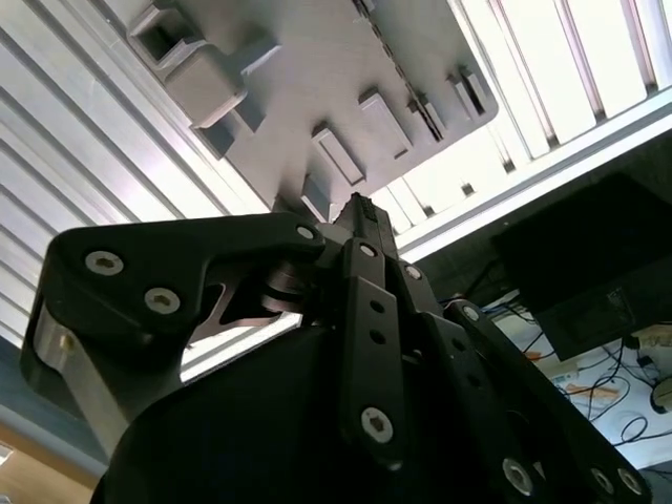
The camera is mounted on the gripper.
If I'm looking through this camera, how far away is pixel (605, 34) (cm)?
30.5 cm.
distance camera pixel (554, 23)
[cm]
30.2 cm.
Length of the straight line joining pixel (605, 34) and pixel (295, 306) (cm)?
33.2 cm.
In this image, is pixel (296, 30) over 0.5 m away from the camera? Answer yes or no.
No.
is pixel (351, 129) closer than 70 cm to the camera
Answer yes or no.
Yes.
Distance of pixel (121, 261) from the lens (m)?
0.082 m.
